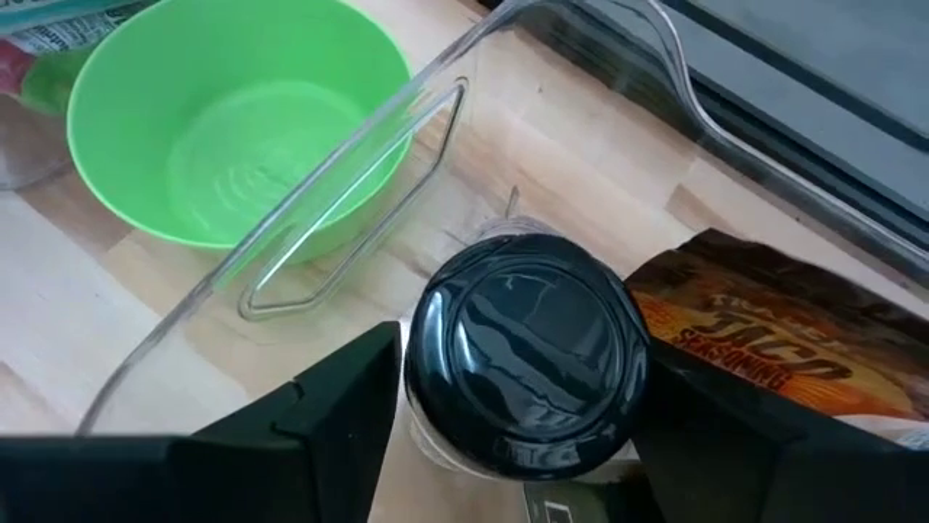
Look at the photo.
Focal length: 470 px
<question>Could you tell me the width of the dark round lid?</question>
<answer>Roughly 1.6 in.</answer>
